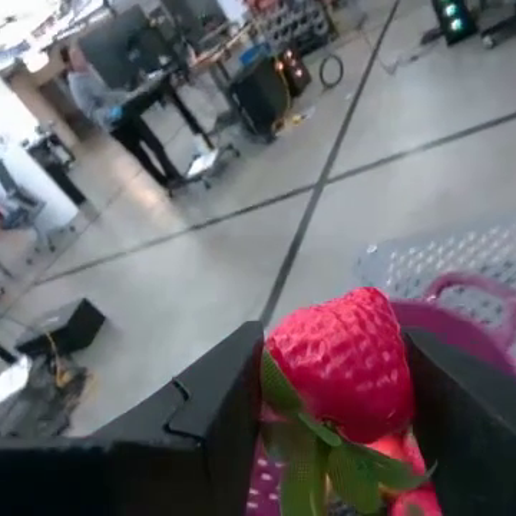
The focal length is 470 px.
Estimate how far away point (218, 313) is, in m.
2.462
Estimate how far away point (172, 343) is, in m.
2.470
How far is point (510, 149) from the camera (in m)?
2.213
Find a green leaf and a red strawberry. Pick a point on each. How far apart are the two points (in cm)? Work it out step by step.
Green leaf: at (354, 482), depth: about 8.8 cm
Red strawberry: at (336, 344), depth: about 8.8 cm
Difference across the image: about 2.6 cm
Depth difference = 8.8 - 8.8 = 0.0 cm
Straight-line distance = sqrt(difference across the image^2 + depth difference^2) = sqrt(2.6^2 + 0.0^2) = 2.6 cm
